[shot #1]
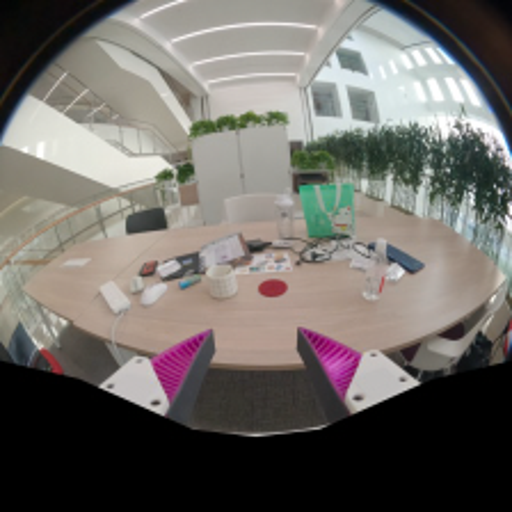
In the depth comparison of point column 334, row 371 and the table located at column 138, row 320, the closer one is point column 334, row 371.
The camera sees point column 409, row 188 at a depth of 221.0 centimetres.
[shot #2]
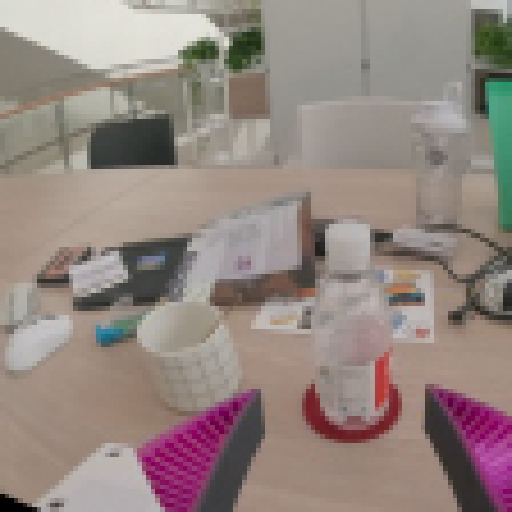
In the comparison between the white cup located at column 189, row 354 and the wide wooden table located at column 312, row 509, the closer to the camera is the wide wooden table.
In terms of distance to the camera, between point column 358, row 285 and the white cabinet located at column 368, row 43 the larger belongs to the white cabinet located at column 368, row 43.
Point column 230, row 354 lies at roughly 34.8 centimetres from the camera.
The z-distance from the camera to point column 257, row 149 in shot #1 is 270.9 centimetres.
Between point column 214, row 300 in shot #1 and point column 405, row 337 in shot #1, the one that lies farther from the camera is point column 214, row 300 in shot #1.
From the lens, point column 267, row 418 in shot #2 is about 33.3 centimetres away.
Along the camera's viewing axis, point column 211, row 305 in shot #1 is 54.8 centimetres out.
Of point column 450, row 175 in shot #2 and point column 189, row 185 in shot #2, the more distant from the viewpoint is point column 189, row 185 in shot #2.
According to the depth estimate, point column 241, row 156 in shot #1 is 276.3 centimetres from the camera.
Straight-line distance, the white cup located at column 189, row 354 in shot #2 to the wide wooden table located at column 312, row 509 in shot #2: 15.4 centimetres.
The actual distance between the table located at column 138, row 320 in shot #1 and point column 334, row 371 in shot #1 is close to 57.4 centimetres.
